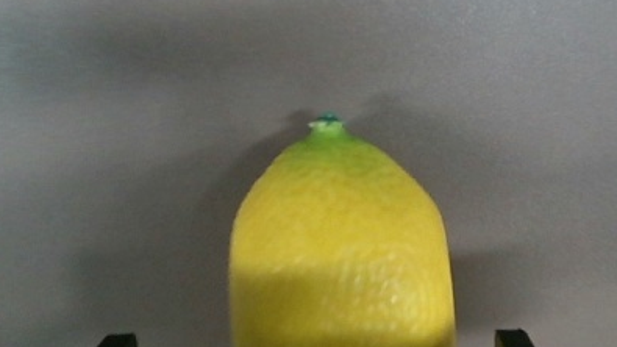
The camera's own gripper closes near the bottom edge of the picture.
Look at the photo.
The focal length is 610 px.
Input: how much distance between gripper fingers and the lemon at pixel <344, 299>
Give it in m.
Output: About 0.034 m
